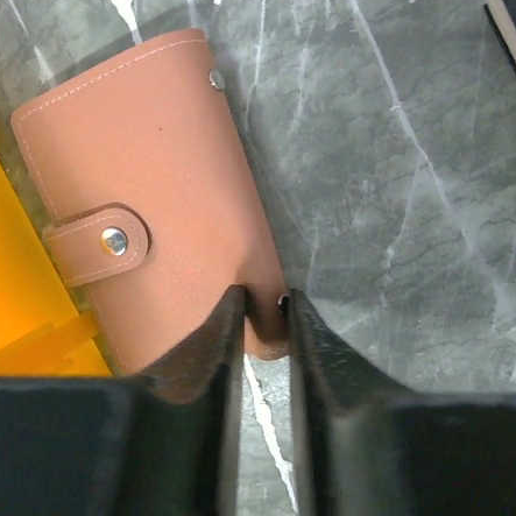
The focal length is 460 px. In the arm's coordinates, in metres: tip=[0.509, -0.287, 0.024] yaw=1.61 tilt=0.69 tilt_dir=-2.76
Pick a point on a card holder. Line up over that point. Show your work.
Card holder: pixel (131, 146)
Going straight down, the gripper lands at: (285, 286)
Offset right in the picture ~ -0.045 m
Offset up in the picture ~ 0.048 m
Picture right, in the arm's axes = (cos(yaw), sin(yaw)) = (cos(1.61), sin(1.61)) = (-0.039, 0.999)
Picture up, in the arm's axes = (-sin(yaw), cos(yaw)) = (-0.999, -0.039)
Move = offset right * picture right + offset up * picture up = -0.045 * (-0.039, 0.999) + 0.048 * (-0.999, -0.039) = (-0.046, -0.047) m
Goal = tip + move = (0.509, -0.287) + (-0.046, -0.047) = (0.463, -0.334) m
Length of the move = sqrt((-0.046)**2 + (-0.047)**2) = 0.066 m
Lined up before the move (within 0.02 m)? 0.066 >= 0.02, so no
